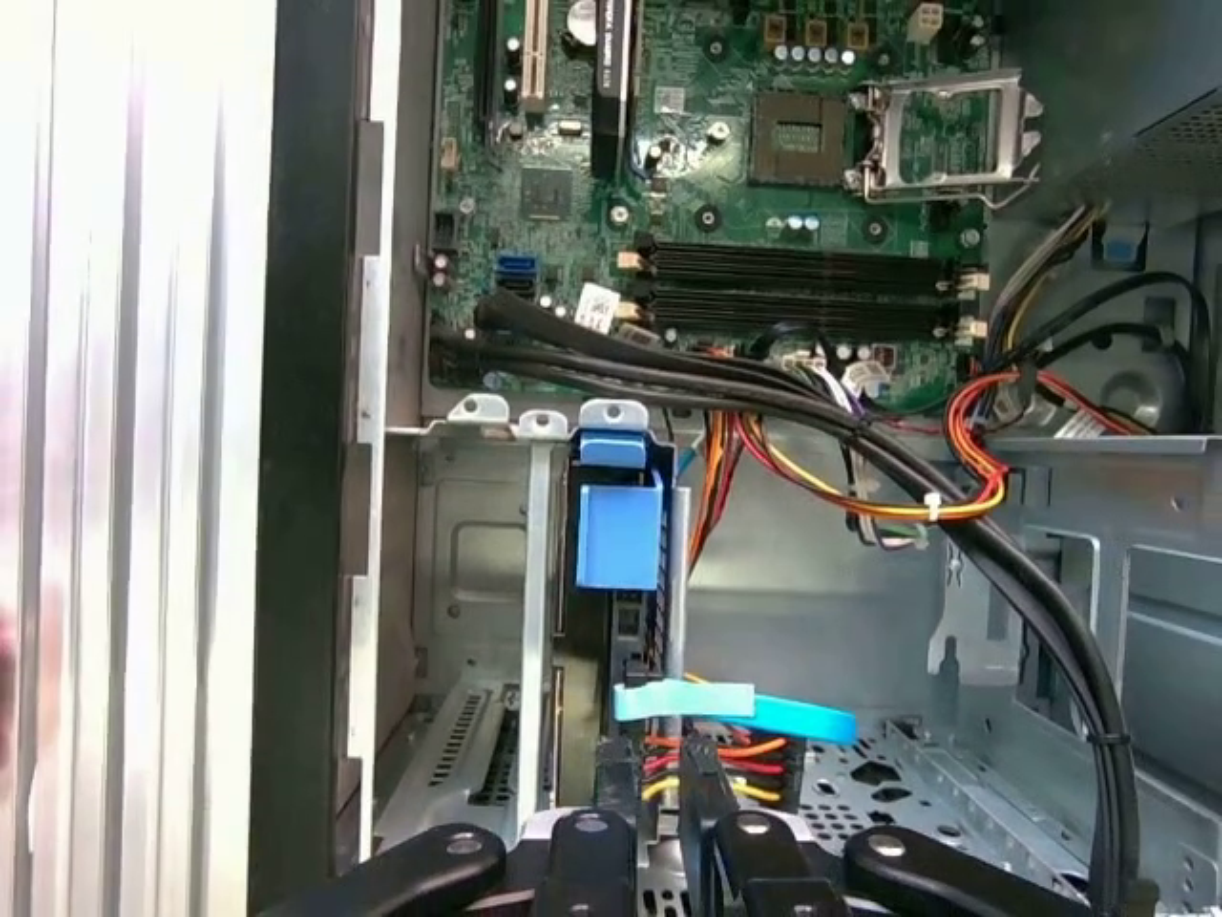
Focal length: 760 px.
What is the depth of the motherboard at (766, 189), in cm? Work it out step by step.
Real size ≈ 24.6 cm
Endpoints: (436, 161), (988, 208)
Size in the image = sqrt((988 - 436)^2 + (208 - 161)^2) = 554 px
Depth = focal length * real size / size in the image = 760 * 24.6 / 554 = 33.7 cm
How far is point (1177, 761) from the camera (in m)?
0.267
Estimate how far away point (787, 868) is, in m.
0.098
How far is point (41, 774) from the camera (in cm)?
34.7
